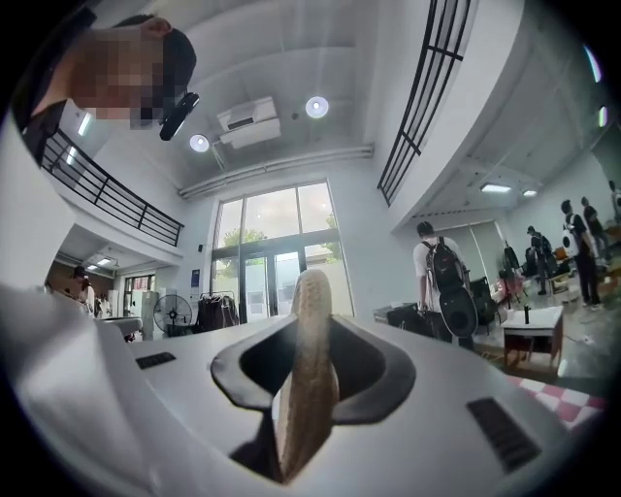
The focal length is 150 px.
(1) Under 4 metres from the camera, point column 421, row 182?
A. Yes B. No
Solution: A. Yes
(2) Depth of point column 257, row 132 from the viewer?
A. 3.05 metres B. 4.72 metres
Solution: A. 3.05 metres
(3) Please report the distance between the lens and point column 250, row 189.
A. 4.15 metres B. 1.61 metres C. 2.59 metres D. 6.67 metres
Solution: A. 4.15 metres
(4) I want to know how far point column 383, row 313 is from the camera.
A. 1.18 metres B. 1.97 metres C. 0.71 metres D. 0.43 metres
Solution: B. 1.97 metres
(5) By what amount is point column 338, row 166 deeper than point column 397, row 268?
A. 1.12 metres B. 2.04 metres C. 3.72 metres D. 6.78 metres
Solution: A. 1.12 metres
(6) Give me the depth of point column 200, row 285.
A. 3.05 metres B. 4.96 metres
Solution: A. 3.05 metres
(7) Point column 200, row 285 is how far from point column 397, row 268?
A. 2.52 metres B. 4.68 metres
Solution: B. 4.68 metres
